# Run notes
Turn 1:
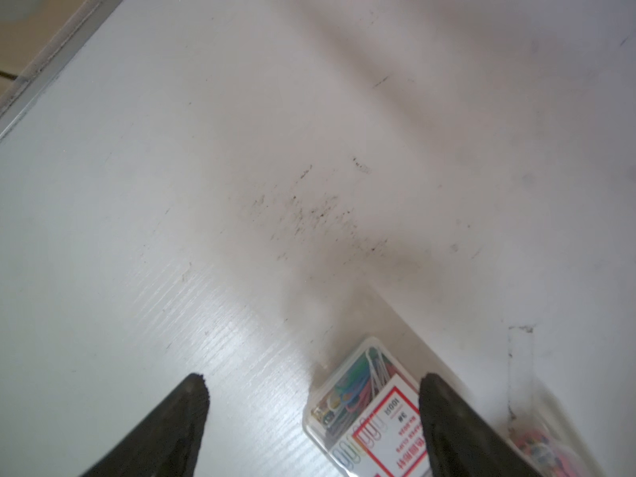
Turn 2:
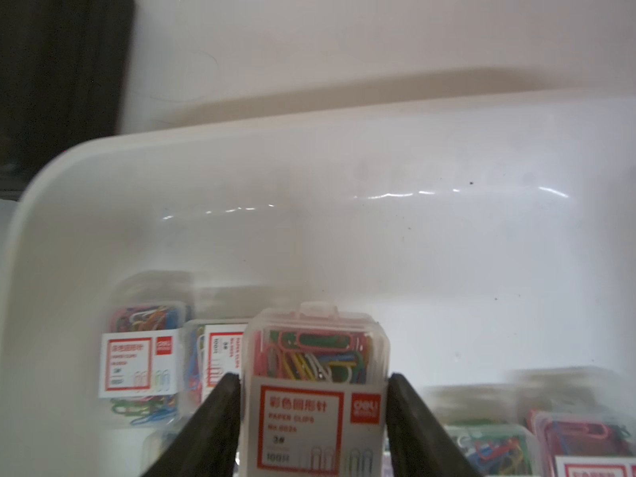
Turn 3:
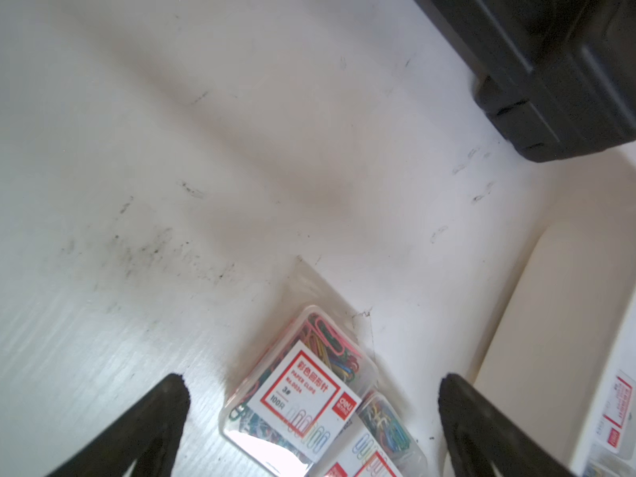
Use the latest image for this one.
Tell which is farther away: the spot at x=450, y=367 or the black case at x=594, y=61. That's the spot at x=450, y=367.
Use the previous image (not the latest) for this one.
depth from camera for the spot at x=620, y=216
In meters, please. Close to 0.172 m.
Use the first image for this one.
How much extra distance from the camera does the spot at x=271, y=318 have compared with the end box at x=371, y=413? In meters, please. Around 0.025 m deeper.
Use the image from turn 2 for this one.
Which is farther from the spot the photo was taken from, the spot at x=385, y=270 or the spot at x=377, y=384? The spot at x=385, y=270 is further away.
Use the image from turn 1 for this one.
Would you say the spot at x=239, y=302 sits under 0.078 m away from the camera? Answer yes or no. no
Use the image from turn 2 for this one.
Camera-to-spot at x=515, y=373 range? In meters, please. It's 0.167 m away.
